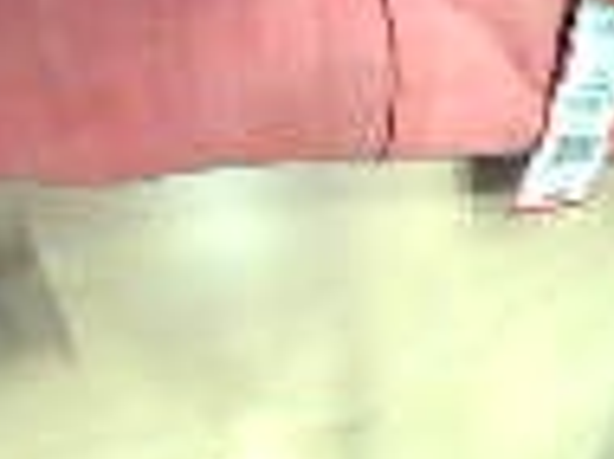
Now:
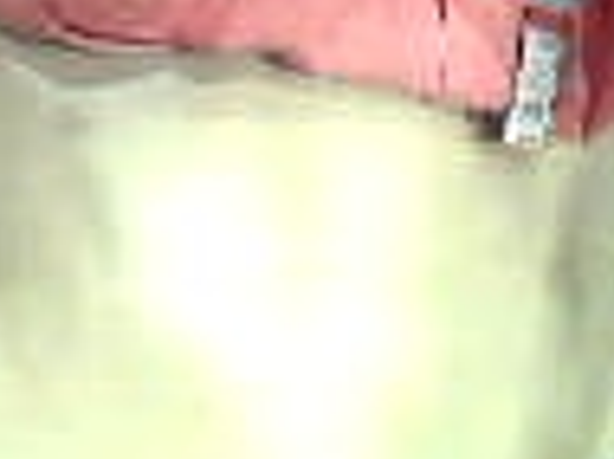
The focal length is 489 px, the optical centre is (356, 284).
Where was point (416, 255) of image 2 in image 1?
[364, 406]
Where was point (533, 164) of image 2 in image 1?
[560, 213]
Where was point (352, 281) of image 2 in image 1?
out of view
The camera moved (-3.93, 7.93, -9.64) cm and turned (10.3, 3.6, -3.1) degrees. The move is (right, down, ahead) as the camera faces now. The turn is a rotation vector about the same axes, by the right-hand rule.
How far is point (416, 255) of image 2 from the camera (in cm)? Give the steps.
In image 1: (364, 406)
Lens distortion: small
Without the rotation = (364, 406) rotated by (-10.3, -3.6, 3.1) degrees = (323, 505)
Disparity in y = 505 - 255 = 250 px
Pixels from centre = 505 - 284 = 221 px
Depth = (focal length · move down - pixels from centre · move ahead) / disparity = (489 · 7.93 - 221 · (-9.64)) / 250 = (3877.77 - (-2130.44)) / 250 = 6008.21 / 250 = 24.0 cm
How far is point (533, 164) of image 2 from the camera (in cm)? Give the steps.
In image 1: (560, 213)
Lens distortion: too large to triangulate
Depth by eye ≈ 27.4 cm
